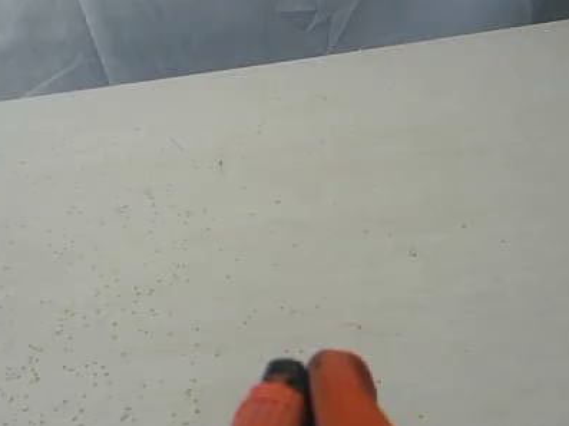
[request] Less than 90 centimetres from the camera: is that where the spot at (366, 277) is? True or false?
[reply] True
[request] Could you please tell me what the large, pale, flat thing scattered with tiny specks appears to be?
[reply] It appears to be a tabletop.
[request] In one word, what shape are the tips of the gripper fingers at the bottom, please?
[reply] Rounded
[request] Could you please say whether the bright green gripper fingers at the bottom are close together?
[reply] They're close together, but orange-red, not green.
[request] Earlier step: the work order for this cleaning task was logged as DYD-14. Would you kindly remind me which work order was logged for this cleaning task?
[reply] The work order was logged as DYD-14.
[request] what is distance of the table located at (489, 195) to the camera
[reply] 44.5 centimetres
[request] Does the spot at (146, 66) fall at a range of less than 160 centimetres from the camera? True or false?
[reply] True
